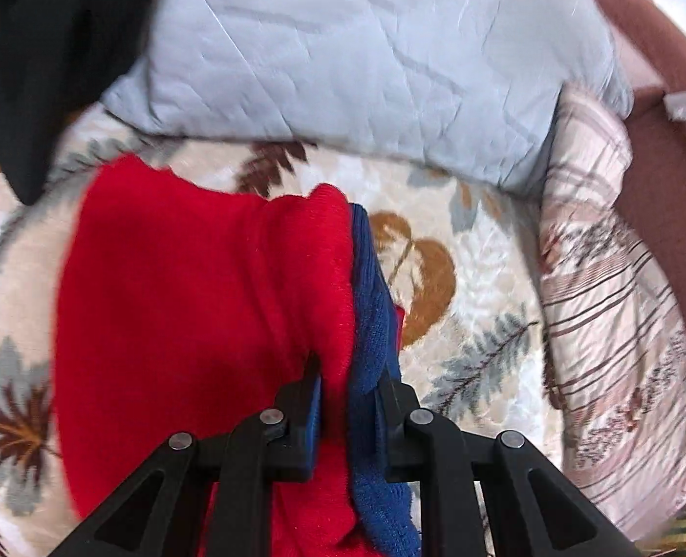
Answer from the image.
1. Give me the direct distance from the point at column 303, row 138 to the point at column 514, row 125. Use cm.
22.1
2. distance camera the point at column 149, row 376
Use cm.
12.3
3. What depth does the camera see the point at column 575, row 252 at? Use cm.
28.8
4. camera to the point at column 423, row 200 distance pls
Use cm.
28.3
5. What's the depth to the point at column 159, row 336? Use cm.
13.1
